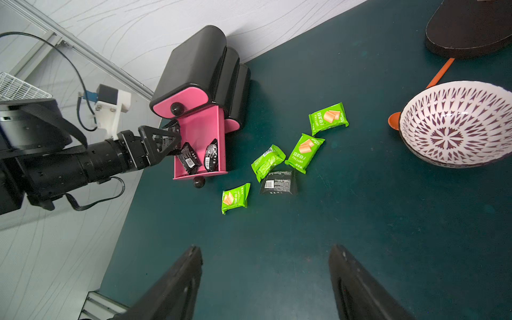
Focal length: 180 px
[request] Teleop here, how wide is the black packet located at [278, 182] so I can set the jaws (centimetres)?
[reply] Around 4.3 centimetres, I'd say.
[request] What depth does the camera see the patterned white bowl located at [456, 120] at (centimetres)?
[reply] The patterned white bowl located at [456, 120] sits about 25.9 centimetres away.
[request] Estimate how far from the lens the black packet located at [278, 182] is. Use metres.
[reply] 0.369 metres.
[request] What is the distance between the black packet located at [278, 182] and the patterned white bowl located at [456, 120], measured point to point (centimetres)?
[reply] I'd say 28.8 centimetres.
